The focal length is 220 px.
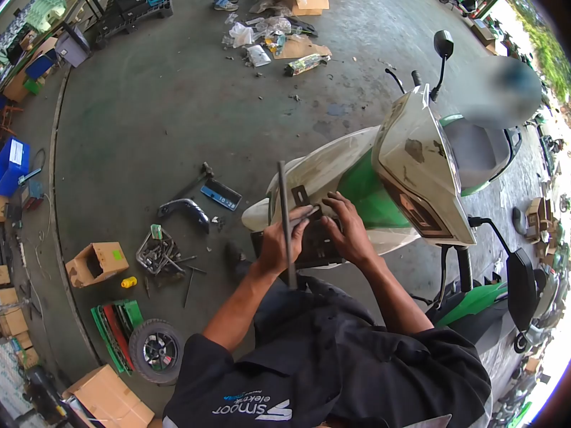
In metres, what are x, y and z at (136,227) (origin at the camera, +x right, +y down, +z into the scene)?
(-1.050, 0.099, 1.299)

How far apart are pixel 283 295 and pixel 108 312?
4.392 ft

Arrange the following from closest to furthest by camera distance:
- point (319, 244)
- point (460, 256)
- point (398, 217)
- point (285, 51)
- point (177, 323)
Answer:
point (460, 256), point (398, 217), point (319, 244), point (177, 323), point (285, 51)

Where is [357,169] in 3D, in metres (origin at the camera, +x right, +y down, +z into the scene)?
(0.196, -0.118, 0.567)

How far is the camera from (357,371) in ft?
0.664

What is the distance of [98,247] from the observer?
1010 millimetres

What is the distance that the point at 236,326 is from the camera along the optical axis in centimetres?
38.1

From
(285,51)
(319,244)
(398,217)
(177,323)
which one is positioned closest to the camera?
(398,217)

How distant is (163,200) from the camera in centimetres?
133.9

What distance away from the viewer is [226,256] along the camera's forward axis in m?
1.368

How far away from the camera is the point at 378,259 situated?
39.0 cm

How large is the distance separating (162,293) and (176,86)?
5.287 ft

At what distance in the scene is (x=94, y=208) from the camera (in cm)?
126.1

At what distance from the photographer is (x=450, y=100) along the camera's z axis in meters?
1.887

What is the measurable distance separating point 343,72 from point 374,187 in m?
1.600

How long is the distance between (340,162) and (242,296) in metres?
0.438

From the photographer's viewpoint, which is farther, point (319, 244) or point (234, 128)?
point (234, 128)

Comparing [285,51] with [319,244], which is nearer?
[319,244]

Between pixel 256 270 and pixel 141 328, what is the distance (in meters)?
1.120

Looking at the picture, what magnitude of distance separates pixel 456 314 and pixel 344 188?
45.58 inches

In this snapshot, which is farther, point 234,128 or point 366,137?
point 234,128

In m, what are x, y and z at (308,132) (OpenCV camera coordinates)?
(0.173, -0.586, 1.496)

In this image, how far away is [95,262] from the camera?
100.5 centimetres
